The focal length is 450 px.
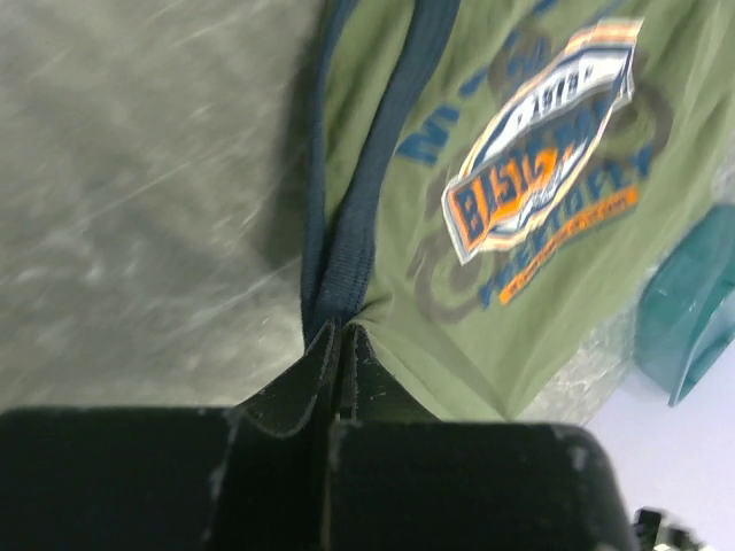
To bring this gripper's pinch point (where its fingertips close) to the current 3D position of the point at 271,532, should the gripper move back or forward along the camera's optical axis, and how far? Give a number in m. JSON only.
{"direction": "back", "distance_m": 0.100}

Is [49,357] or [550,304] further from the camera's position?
[550,304]

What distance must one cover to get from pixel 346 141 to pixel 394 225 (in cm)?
6.6

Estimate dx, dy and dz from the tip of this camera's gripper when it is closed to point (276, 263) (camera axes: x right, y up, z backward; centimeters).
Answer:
(-3.6, 2.5, -5.9)

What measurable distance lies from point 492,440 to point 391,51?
17.4cm

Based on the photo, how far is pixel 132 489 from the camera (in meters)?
0.031

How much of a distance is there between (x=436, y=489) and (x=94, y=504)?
2.3 centimetres

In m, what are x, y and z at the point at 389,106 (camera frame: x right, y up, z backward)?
(0.010, 0.070, -0.182)

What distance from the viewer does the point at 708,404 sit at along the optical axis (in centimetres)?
77.1

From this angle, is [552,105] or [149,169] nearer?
[149,169]

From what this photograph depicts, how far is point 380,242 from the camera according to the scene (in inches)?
9.12

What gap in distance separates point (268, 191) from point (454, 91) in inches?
3.89

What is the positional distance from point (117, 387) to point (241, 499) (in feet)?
0.597

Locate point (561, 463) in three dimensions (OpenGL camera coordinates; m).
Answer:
(0.014, -0.013, -0.032)

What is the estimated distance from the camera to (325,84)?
0.170 m

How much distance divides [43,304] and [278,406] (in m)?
0.124

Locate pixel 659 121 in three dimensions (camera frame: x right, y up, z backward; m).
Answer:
(0.210, 0.112, -0.317)

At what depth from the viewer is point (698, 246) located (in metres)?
0.611

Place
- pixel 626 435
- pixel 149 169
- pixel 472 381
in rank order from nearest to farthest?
pixel 149 169 → pixel 472 381 → pixel 626 435

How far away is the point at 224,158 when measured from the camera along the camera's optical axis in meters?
0.169

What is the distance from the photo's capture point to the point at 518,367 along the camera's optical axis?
1.372ft

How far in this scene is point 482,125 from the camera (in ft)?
0.761

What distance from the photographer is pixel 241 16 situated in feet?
0.487

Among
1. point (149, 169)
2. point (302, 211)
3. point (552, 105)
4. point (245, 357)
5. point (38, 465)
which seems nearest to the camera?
point (38, 465)

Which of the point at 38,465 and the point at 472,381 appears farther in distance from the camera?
the point at 472,381

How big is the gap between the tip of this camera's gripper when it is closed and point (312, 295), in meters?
0.022

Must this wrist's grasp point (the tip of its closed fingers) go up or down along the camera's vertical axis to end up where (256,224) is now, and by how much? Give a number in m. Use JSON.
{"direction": "up", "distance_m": 0.041}
